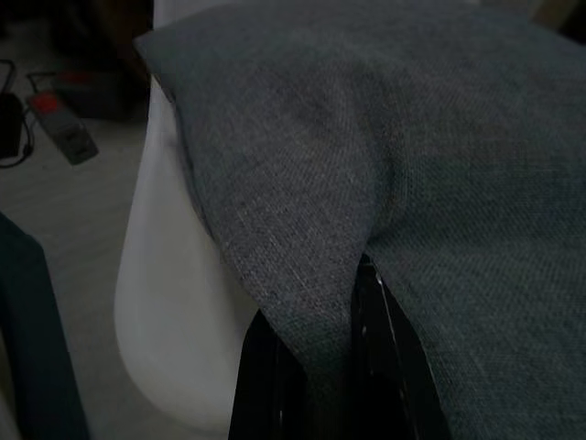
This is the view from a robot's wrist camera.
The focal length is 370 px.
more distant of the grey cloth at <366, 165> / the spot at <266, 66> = the spot at <266, 66>
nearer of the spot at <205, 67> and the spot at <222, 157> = the spot at <222, 157>
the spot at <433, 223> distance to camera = 10.9 cm
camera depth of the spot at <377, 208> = 10.4 cm
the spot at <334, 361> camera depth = 7.2 cm
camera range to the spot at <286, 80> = 12.1 cm
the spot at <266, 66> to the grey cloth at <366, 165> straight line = 5.5 cm
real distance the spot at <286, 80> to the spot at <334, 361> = 8.7 cm
